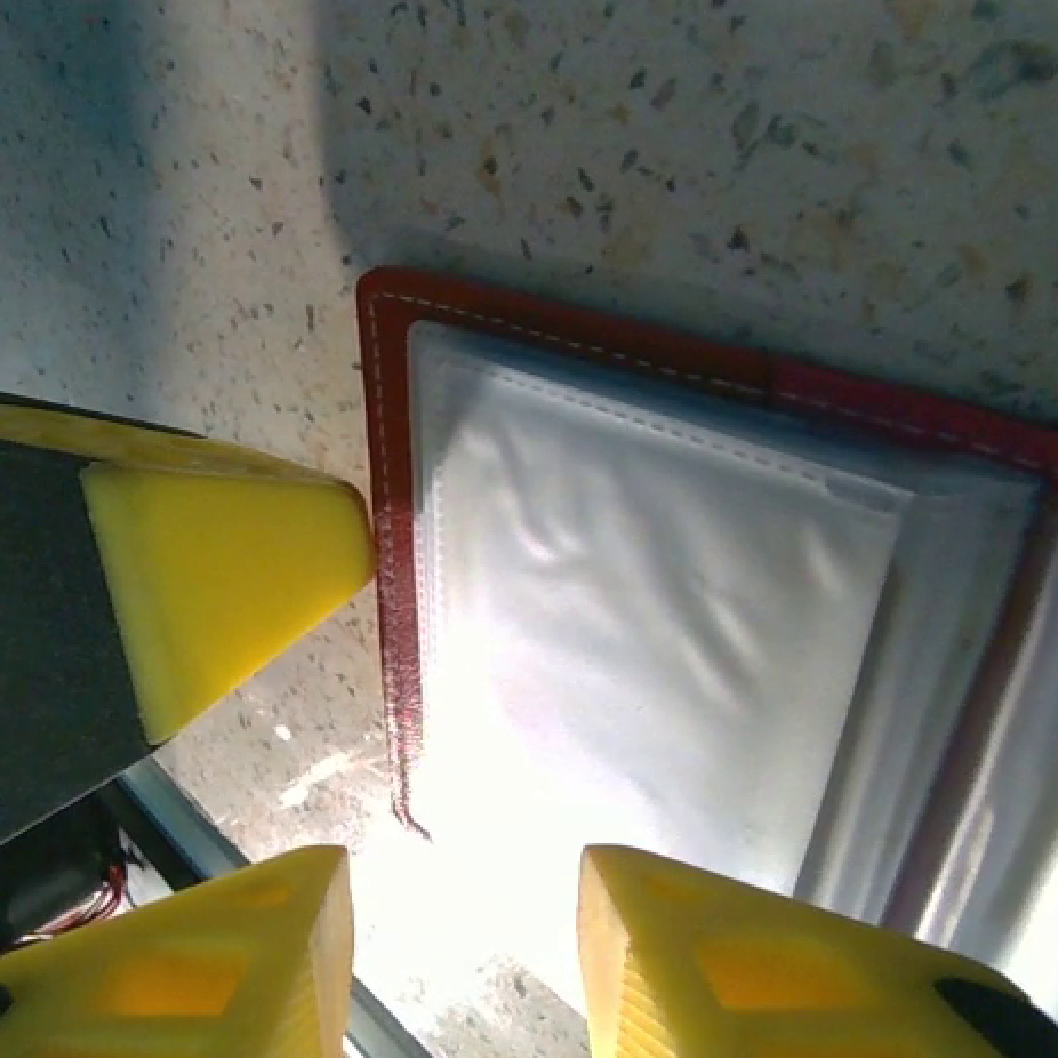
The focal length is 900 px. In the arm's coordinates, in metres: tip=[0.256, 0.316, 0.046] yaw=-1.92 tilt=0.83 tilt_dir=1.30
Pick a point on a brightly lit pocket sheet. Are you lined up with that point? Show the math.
Brightly lit pocket sheet: at (631, 618)
Going straight down, the gripper lands at: (609, 779)
Offset right in the image: about 0.002 m
Offset up in the image: about 0.024 m
Image right, in the arm's axes = (cos(yaw), sin(yaw)) = (cos(-1.92), sin(-1.92)) = (-0.342, -0.940)
Image up, in the arm's axes = (-sin(yaw), cos(yaw)) = (0.940, -0.342)
Move = offset right * image right + offset up * image up = 0.002 * (-0.342, -0.940) + 0.024 * (0.940, -0.342) = (0.022, -0.010) m
New position = tip + move = (0.256, 0.316) + (0.022, -0.010) = (0.278, 0.306) m
Length of the move = sqrt(0.022^2 + (-0.010)^2) = 0.024 m
Lined up (within 0.02 m)? 0.024 >= 0.02, so no
